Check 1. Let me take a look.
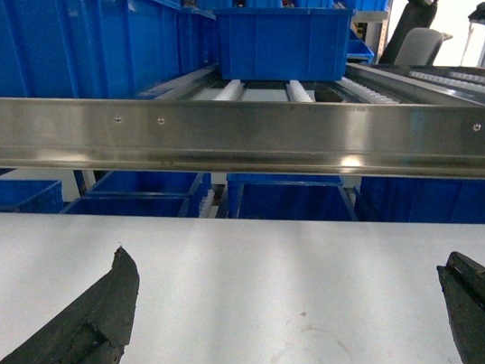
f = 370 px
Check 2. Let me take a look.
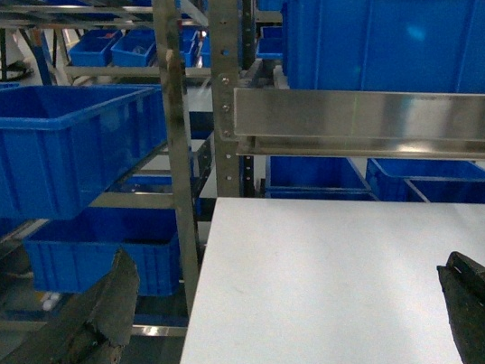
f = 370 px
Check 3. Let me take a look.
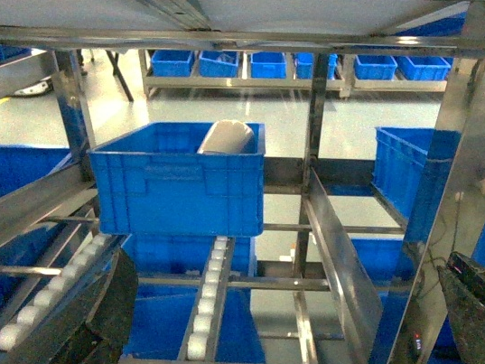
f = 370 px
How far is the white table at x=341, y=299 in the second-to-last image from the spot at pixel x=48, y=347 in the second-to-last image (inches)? 15.8 inches
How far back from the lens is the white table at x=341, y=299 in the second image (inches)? 16.6 inches
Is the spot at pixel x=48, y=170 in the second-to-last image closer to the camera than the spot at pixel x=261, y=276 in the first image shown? no
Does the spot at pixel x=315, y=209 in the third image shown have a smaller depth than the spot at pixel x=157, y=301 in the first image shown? no
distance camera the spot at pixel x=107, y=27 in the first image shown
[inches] 20.0 inches
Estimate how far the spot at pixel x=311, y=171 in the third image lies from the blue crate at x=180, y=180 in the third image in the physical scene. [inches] 17.9 inches
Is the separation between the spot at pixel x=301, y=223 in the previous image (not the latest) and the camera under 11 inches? no
